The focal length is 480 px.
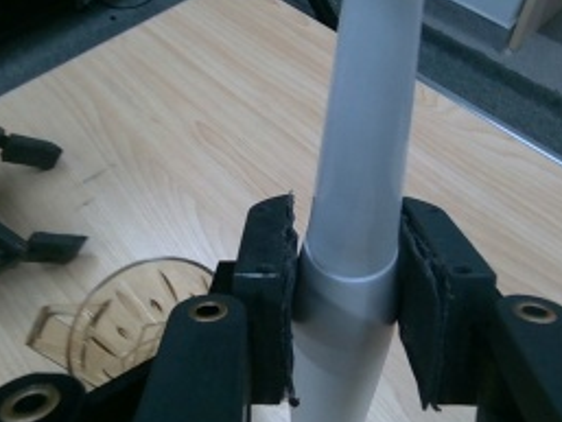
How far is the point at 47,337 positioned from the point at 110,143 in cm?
22.1

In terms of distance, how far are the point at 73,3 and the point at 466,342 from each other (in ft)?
5.846

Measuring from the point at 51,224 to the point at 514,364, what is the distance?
376 millimetres

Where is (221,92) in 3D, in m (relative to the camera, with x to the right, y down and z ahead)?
(-0.055, -0.111, 0.449)

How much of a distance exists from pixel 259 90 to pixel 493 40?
1.198m

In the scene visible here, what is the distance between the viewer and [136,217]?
1.230 ft

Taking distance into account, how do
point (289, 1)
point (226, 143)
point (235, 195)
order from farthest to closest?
point (289, 1) > point (226, 143) > point (235, 195)

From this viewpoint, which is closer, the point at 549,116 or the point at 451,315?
the point at 451,315

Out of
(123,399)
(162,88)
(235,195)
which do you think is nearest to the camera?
(123,399)

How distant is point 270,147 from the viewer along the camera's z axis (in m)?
0.409

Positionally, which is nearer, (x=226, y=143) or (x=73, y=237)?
(x=73, y=237)

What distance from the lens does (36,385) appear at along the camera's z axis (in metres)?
0.062

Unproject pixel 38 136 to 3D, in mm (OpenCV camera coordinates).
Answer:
(-214, -66, 427)

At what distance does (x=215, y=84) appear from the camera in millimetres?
456

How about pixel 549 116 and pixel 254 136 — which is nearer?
pixel 254 136

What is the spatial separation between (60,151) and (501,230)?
359 millimetres

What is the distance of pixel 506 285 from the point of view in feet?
1.075

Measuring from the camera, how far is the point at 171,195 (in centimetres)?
38.5

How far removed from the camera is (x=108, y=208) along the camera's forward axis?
38.0 centimetres

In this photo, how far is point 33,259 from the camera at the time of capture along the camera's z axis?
32.5 centimetres

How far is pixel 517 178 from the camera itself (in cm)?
38.0

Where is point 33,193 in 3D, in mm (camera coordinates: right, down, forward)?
(-200, -14, 392)
